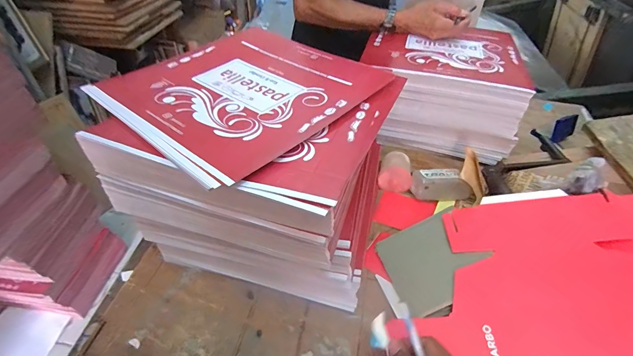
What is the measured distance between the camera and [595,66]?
3.848 ft

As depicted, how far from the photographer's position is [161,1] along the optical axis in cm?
165.8

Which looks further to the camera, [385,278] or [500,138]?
[500,138]

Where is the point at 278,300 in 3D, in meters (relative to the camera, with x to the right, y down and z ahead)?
(-0.058, 0.186, 0.481)

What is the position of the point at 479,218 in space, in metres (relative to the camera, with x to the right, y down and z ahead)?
(0.267, 0.068, 0.545)

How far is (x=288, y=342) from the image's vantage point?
443 millimetres

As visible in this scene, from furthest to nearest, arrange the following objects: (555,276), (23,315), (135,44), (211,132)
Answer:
(135,44) → (23,315) → (555,276) → (211,132)

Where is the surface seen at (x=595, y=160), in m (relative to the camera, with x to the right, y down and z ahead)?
(0.447, -0.028, 0.544)

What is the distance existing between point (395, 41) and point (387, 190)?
363 millimetres

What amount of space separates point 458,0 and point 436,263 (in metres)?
0.654

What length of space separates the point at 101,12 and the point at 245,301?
5.157 ft

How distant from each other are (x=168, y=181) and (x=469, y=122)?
57.8cm

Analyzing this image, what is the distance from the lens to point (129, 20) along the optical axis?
60.05 inches

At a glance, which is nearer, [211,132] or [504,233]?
[211,132]

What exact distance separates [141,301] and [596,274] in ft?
2.199

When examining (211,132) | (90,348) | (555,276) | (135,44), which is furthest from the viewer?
(135,44)

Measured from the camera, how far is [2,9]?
4.371 ft

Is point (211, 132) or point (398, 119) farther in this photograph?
point (398, 119)

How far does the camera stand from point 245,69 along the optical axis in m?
0.522

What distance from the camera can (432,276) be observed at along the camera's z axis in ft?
1.638

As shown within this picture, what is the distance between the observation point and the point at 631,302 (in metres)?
0.444

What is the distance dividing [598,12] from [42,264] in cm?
202.6

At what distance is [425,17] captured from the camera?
2.449 ft
